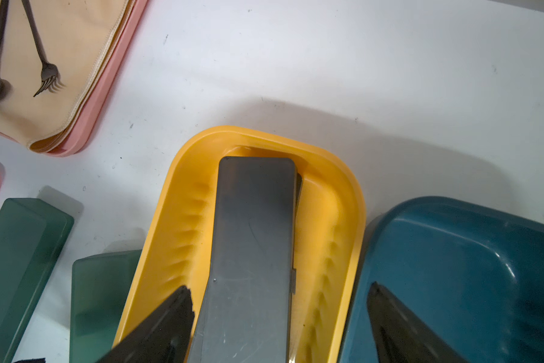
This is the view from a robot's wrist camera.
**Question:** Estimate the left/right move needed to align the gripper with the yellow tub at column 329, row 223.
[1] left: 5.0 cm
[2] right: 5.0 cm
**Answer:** [2]

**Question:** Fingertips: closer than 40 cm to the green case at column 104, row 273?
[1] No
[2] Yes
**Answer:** [2]

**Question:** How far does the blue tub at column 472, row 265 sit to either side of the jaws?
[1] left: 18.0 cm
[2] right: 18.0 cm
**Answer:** [2]

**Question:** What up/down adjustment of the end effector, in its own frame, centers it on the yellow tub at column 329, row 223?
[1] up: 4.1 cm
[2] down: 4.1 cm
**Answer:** [2]

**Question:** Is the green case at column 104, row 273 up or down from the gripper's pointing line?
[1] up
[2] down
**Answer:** [2]

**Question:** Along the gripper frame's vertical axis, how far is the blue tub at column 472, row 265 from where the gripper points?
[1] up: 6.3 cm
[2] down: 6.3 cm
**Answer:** [2]

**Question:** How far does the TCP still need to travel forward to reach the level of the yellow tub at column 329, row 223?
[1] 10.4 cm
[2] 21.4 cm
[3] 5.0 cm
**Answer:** [1]

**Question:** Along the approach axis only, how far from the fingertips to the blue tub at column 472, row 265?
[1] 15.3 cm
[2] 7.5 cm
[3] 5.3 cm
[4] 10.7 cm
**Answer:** [2]

